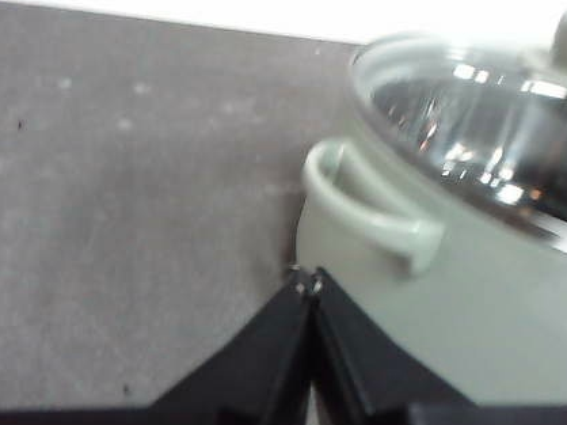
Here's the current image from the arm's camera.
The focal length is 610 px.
1. Based on this wrist cam shot, is the pot at (517, 314) left of where the TCP is now? (yes/no)
no
2. Vertical misalignment, gripper frame, to the pot at (517, 314): how much and which way? Roughly is fine.
68 mm down
3. What's the forward offset of the pot at (517, 314) from the fingertips along the tool axis? Roughly is fine.
90 mm
